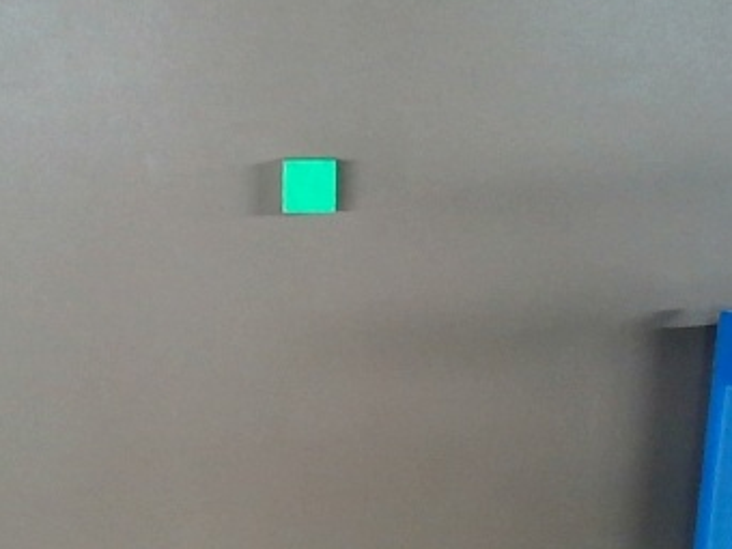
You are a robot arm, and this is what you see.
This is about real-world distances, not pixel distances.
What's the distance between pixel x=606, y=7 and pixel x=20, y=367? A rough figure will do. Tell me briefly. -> Close to 47 centimetres.
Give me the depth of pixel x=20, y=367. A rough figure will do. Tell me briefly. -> Approximately 57 centimetres.
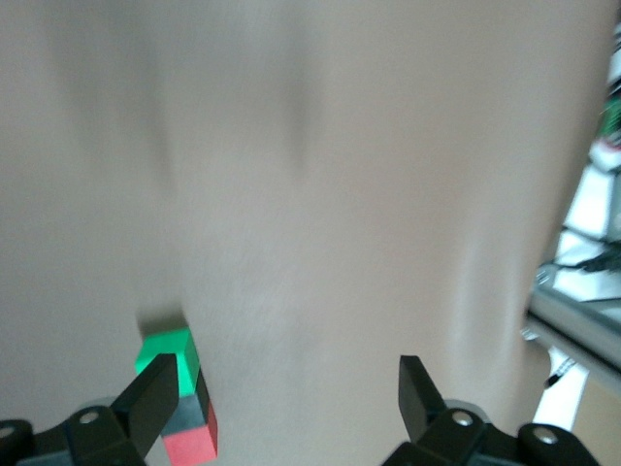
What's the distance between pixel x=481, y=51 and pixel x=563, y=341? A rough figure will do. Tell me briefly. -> Close to 25 centimetres.
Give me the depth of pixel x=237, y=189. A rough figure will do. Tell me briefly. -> Approximately 27 centimetres.
